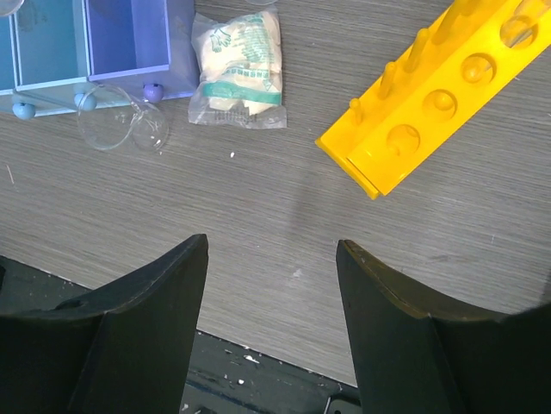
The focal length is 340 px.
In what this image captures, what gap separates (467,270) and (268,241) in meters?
0.19

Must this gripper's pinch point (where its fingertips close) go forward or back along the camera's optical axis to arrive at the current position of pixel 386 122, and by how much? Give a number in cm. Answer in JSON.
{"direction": "forward", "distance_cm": 7.9}

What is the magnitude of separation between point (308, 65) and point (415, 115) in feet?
0.46

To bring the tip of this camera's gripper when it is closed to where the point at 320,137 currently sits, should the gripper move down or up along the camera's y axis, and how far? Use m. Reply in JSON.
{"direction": "up", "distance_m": 0.082}

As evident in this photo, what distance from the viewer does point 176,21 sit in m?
0.30

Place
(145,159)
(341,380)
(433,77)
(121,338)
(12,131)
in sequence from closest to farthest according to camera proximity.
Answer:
1. (121,338)
2. (433,77)
3. (341,380)
4. (145,159)
5. (12,131)

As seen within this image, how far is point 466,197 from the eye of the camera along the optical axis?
0.30 metres

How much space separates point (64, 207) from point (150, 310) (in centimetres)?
37.3

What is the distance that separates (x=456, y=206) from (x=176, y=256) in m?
0.28

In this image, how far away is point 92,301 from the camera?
3.04 inches

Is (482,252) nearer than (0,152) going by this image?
Yes

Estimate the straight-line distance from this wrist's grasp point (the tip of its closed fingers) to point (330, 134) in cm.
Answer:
18.9

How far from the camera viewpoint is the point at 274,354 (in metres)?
0.35

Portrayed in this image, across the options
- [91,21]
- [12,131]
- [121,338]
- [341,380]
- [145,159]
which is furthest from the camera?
[12,131]

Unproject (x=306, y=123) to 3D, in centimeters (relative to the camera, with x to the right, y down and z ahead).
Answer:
(2.9, -8.1, 32.9)

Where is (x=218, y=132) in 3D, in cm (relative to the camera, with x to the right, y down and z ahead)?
(-6.0, -7.6, 34.7)

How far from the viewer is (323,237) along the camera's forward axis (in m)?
0.33

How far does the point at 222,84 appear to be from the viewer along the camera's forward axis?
0.31 metres

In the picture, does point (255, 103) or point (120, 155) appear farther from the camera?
point (120, 155)

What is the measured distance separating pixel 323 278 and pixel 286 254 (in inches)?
1.71

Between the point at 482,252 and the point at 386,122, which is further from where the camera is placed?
the point at 482,252

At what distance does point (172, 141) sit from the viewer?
35.7 cm

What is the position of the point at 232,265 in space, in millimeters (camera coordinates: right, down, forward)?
(-47, 61, 351)

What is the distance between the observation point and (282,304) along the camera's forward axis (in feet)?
1.12

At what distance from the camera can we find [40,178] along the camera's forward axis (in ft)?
1.28

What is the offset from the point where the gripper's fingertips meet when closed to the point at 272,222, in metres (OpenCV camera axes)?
(-0.002, -0.002, 0.191)

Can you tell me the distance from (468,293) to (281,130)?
0.23 meters
